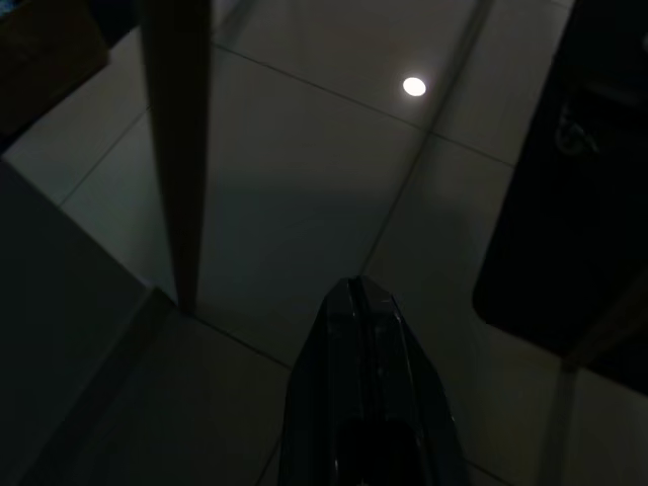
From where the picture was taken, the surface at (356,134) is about 89 centimeters away.
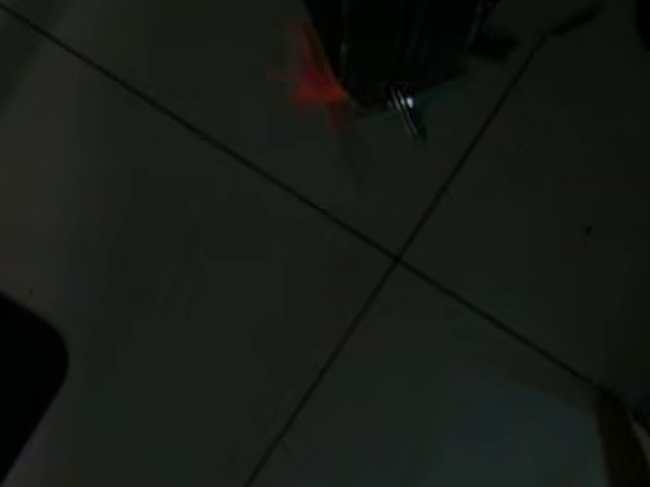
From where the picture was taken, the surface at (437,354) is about 74 centimeters away.
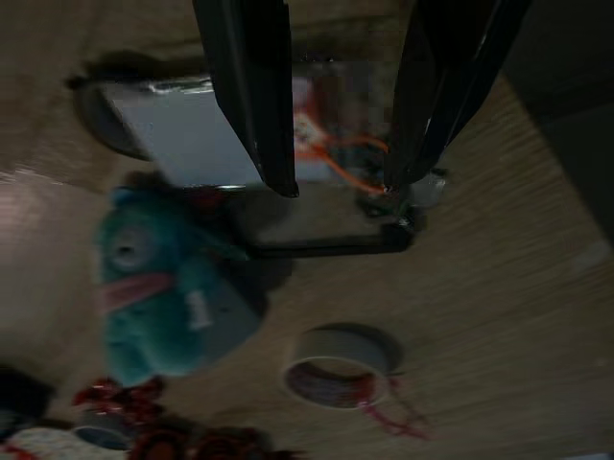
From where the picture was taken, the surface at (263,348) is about 38 centimeters away.
